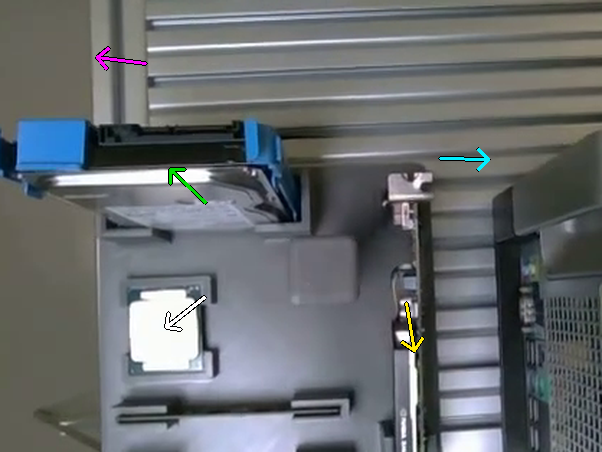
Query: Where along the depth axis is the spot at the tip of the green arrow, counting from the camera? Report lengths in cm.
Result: 23.2 cm
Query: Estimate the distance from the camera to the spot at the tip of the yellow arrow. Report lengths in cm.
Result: 28.9 cm
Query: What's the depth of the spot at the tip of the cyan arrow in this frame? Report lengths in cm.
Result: 37.8 cm
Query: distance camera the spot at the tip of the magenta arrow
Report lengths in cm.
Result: 40.6 cm
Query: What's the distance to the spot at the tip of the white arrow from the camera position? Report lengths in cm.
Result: 35.8 cm
